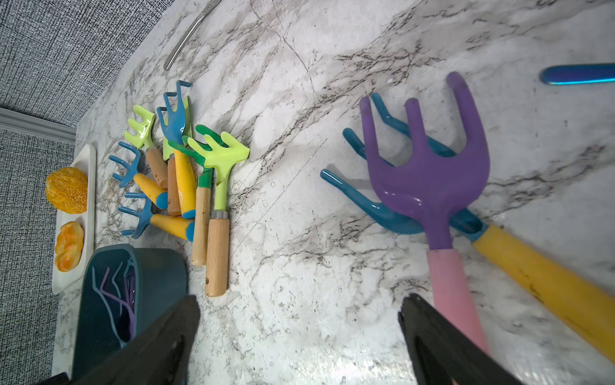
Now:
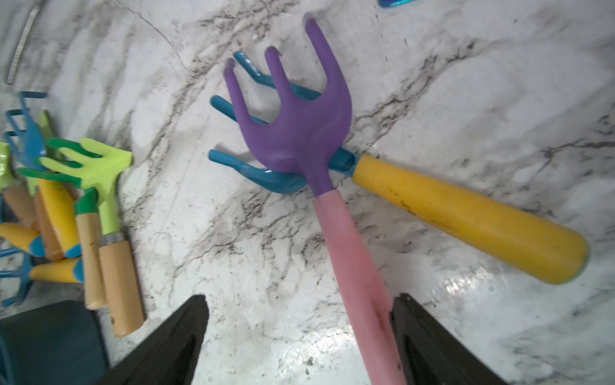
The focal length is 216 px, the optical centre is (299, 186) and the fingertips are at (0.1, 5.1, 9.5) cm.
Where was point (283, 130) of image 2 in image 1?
[410, 176]
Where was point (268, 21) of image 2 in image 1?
[408, 70]
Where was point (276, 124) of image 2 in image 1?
[404, 169]
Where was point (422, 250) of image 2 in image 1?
[535, 339]
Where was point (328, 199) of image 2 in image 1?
[447, 256]
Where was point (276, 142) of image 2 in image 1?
[400, 185]
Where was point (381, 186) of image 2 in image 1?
[509, 262]
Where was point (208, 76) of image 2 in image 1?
[334, 104]
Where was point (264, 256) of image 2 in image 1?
[351, 278]
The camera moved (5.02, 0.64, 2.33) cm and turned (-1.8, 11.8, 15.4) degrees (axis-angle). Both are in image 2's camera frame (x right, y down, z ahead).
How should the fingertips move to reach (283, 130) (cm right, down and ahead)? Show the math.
Match in image 1: (410, 176)
Lens distortion: small
Corrected for the turn = (410, 176) rotated by (1.8, -11.8, -15.4) degrees = (352, 149)
Shift in x = 352 - 283 = 69 px
Pixels from centre = 352 - 299 = 53 px
Depth = (focal length * move right - pixels from centre * move ahead) / shift = (216 * 5.02 - 53 * 2.33) / 69 = (1084.32 - 123.49) / 69 = 960.83 / 69 = 13.9 cm
Right of the camera ~ -1.0 cm
Down from the camera ~ -3.4 cm
Offset = (right, down, depth) - fingertips = (-1.0, -3.4, 13.9) - (0.1, 5.1, 9.5) = (-1.1, -8.5, 4.4) cm
If I closed now, would that point be between the fingertips? no
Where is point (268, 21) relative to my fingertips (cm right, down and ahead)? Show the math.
Match in image 1: (408, 70)
Lens distortion: small
Corrected for the turn = (408, 70) rotated by (1.8, -11.8, -15.4) degrees = (326, 51)
Shift in x = 326 - 268 = 58 px
Pixels from centre = 326 - 299 = 27 px
Depth = (focal length * move right - pixels from centre * move ahead) / shift = (216 * 5.02 - 27 * 2.33) / 58 = (1084.32 - 62.91) / 58 = 1021.41 / 58 = 17.6 cm
Right of the camera ~ -2.5 cm
Down from the camera ~ -12.5 cm
Offset = (right, down, depth) - fingertips = (-2.5, -12.5, 17.6) - (0.1, 5.1, 9.5) = (-2.6, -17.6, 8.1) cm
If I closed now, would that point be between the fingertips? no
